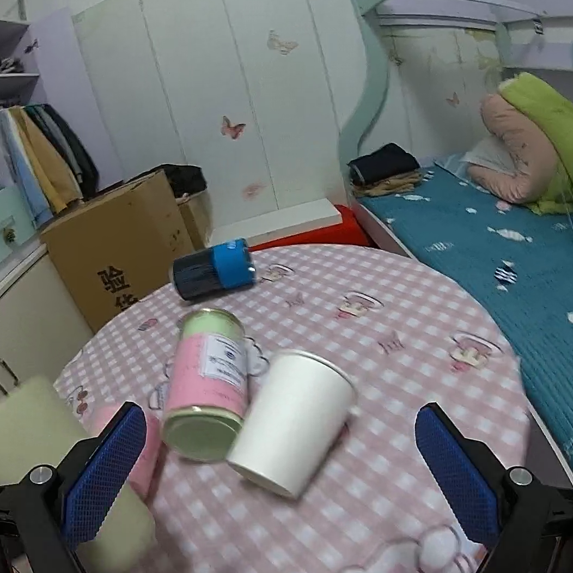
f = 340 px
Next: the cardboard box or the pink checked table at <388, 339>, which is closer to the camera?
In this photo, of the cardboard box and the pink checked table, the one closer to the camera is the pink checked table.

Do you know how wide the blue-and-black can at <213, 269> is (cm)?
For the blue-and-black can at <213, 269>, the width is 6.5 cm.

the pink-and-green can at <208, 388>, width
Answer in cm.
Measured across, the pink-and-green can at <208, 388> comes to 6.3 cm.

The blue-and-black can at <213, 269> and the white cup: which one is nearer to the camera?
Between the blue-and-black can at <213, 269> and the white cup, the one that comes first in depth is the white cup.

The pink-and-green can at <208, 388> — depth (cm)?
Relative to the camera, the pink-and-green can at <208, 388> sits at a depth of 23.9 cm.

